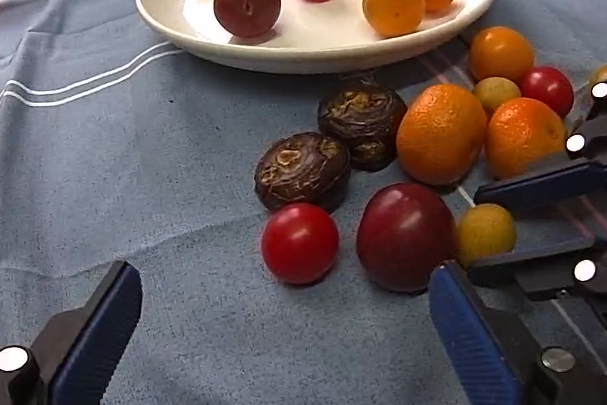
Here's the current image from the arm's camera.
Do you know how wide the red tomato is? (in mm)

29 mm

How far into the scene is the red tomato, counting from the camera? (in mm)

161 mm

